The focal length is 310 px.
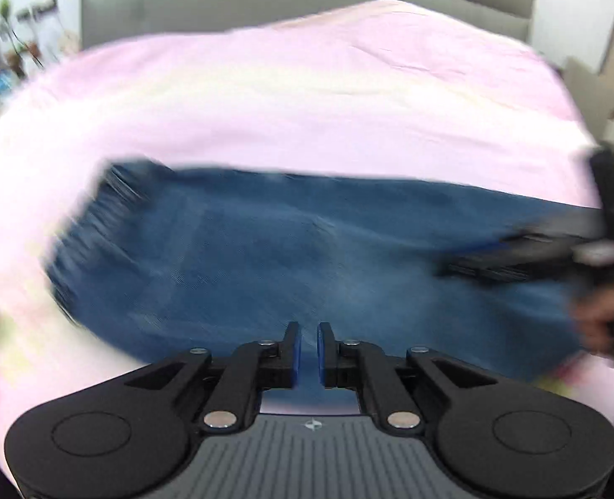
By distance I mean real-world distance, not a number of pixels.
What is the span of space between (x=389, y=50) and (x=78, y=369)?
891mm

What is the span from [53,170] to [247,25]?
0.807m

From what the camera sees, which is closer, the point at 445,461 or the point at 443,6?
the point at 445,461

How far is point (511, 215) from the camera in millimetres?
325

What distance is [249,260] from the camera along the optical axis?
25.0cm

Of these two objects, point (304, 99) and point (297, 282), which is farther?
point (304, 99)

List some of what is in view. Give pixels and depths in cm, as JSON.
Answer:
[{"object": "gray headboard", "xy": [268, 0], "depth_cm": 79.2}]

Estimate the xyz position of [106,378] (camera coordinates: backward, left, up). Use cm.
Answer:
(-19.9, 16.4, -10.4)

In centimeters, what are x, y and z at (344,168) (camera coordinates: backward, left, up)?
(-38.6, -4.7, 10.3)

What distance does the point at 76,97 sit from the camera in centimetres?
50.2

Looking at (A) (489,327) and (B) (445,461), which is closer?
(B) (445,461)

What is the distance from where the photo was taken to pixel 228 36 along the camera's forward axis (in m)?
0.670

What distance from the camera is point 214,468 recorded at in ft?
0.147

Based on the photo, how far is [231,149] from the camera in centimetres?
39.6

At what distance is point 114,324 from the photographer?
189 millimetres

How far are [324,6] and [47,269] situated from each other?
107.6cm

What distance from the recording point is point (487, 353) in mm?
220

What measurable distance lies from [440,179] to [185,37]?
77.3cm
